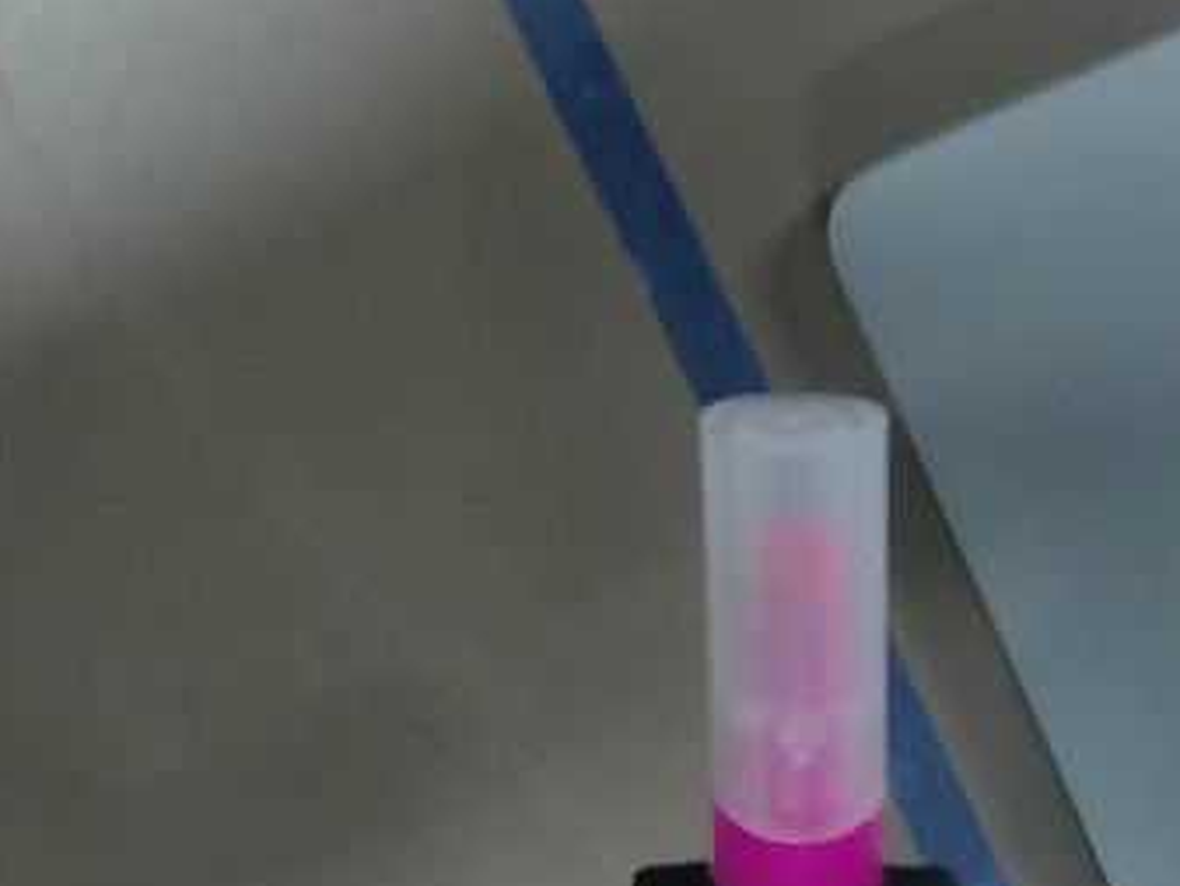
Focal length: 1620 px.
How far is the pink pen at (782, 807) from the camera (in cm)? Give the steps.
Real span ≈ 1.5 cm
Edge pixels: (716, 807), (880, 807)
Span in the image = 880 - 716 = 164 px
Depth = focal length · real span / span in the image = 1620 · 1.5 / 164 = 14.8 cm
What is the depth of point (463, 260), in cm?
22.6
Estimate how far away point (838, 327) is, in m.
0.228
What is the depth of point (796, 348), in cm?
22.8
